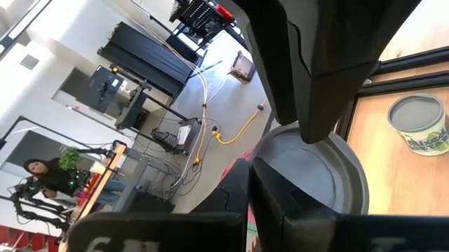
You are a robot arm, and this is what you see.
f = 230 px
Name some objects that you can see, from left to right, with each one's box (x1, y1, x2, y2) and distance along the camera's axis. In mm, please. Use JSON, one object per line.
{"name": "black computer monitor", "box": [76, 66, 124, 113], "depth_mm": 2778}
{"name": "green and white can", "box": [388, 93, 449, 156], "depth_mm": 317}

